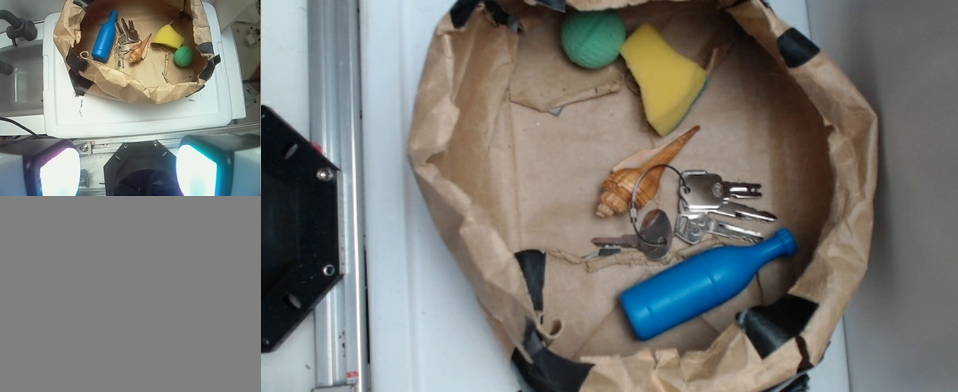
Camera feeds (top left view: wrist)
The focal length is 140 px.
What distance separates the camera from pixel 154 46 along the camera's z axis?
0.292 m
